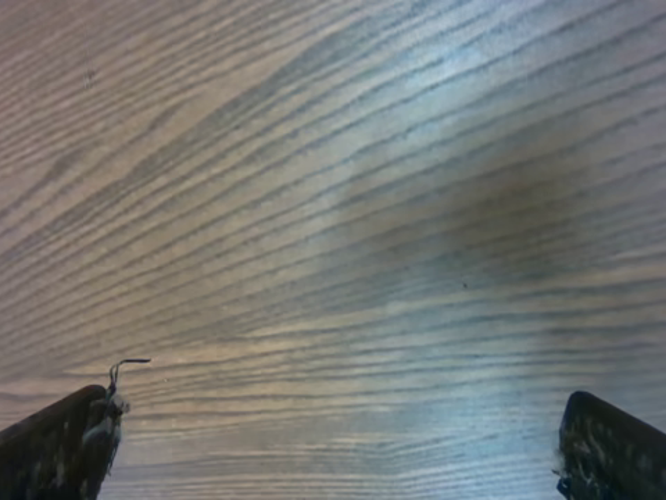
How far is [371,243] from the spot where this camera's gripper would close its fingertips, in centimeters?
11.7

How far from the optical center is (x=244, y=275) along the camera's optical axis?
0.757ft

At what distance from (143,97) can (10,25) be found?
8.7 cm

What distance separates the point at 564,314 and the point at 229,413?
0.605 ft

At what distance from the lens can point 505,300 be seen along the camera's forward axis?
0.192 m

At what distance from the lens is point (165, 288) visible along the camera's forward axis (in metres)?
0.249

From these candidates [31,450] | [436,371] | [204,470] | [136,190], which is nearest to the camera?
[31,450]

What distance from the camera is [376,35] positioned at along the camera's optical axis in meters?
0.181

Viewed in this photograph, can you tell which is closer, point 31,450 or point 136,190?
point 31,450

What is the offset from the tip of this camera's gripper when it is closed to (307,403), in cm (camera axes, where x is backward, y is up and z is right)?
(-14.5, -4.7, -1.6)

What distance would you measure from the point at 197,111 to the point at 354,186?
84 mm

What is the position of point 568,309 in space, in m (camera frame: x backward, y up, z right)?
(-0.185, -0.025, 0.099)

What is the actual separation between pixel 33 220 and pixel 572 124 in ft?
0.936

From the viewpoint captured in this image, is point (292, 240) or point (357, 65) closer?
point (357, 65)

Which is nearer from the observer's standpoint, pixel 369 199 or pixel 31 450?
pixel 31 450

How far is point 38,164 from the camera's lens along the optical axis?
25.5 centimetres

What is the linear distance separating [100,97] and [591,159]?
22.9cm

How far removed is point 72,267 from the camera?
0.875ft

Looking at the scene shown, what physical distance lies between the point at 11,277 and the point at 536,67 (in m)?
0.314

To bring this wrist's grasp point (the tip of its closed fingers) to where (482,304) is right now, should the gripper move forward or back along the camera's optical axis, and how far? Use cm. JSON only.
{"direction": "forward", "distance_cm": 10.1}

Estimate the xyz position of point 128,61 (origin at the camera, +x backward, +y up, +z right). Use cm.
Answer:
(-22.0, 9.1, -9.9)

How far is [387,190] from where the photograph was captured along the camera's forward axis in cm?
19.6

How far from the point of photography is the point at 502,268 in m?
0.189

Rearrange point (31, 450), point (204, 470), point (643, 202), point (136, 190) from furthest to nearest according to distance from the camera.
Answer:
point (204, 470) > point (136, 190) > point (643, 202) > point (31, 450)

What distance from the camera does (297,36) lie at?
0.191 m

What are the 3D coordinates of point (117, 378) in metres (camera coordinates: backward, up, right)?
(-0.280, -0.079, -0.132)

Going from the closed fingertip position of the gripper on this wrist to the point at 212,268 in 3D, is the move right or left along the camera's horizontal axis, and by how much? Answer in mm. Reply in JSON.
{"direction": "left", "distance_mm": 65}
